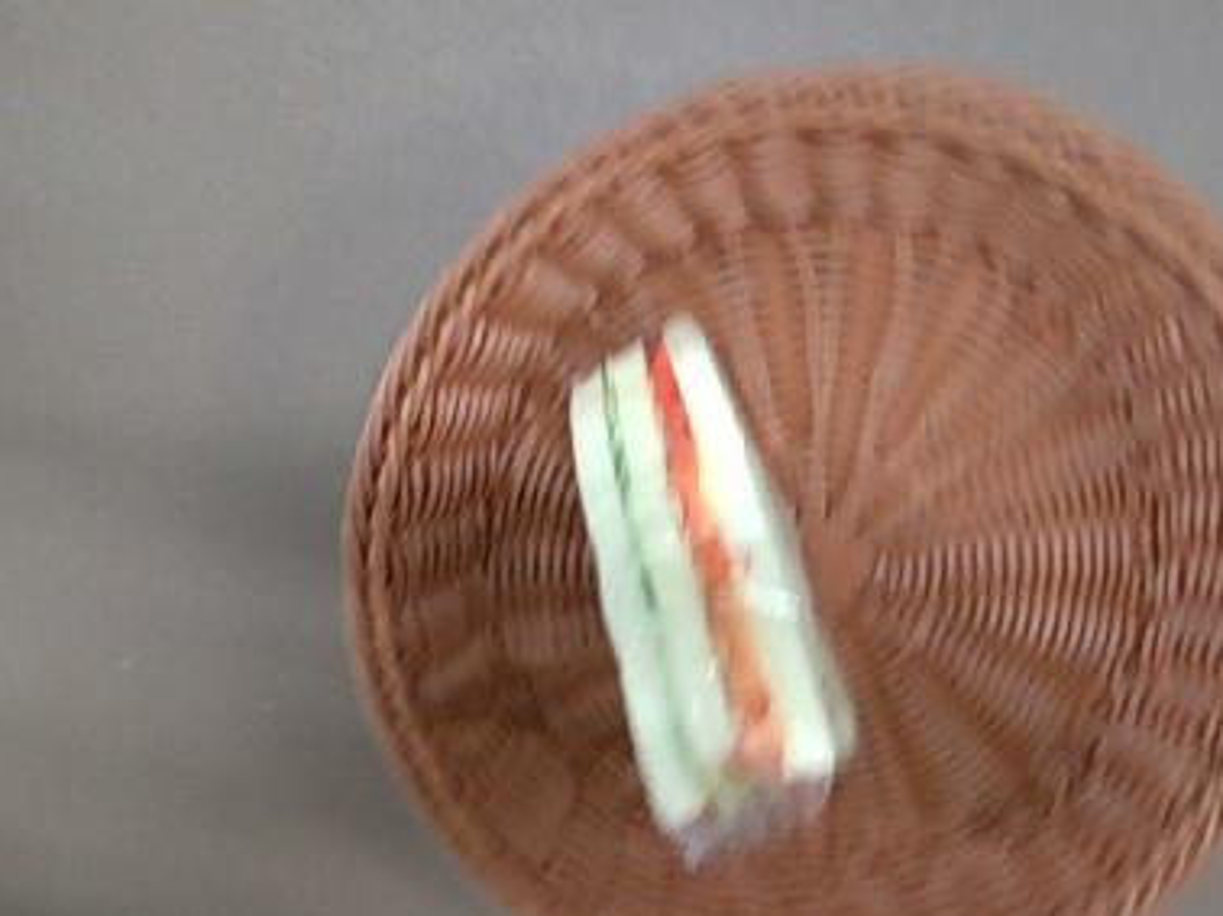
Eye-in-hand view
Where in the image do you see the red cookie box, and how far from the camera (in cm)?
not in frame
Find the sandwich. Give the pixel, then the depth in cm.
(703, 597), 33.3 cm
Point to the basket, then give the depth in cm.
(1101, 467), 40.1 cm
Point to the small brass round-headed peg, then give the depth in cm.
not in this picture
